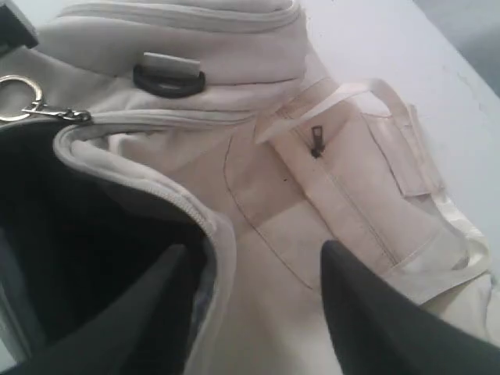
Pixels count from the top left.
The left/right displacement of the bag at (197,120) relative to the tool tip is 3.6 centimetres left.
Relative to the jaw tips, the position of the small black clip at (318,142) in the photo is higher.
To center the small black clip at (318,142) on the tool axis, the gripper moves 7.9 centimetres right and 4.5 centimetres down.
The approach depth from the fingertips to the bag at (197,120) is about 16.8 centimetres.
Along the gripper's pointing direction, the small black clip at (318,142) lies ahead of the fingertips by 30.7 centimetres.
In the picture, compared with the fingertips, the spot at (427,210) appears higher.
